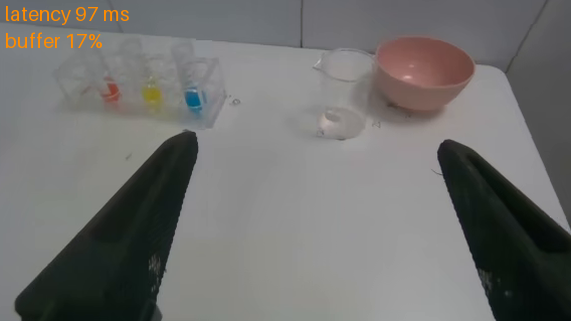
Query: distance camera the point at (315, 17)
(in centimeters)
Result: 61.2
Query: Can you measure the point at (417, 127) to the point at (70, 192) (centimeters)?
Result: 50.3
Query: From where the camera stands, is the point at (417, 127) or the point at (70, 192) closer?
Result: point at (70, 192)
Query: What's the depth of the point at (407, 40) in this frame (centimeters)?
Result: 54.3
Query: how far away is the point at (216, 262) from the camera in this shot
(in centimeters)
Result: 36.6
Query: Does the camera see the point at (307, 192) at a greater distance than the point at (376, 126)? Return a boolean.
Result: False
